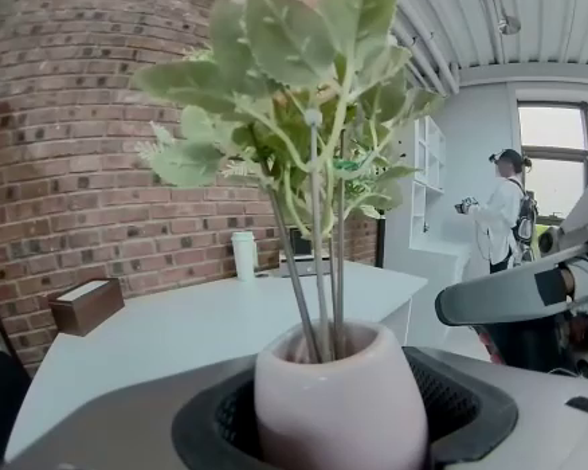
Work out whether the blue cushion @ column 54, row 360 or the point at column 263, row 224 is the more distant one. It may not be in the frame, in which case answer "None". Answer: None
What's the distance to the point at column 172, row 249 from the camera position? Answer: 757 mm
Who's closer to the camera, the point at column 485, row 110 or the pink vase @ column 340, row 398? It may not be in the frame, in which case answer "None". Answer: the pink vase @ column 340, row 398
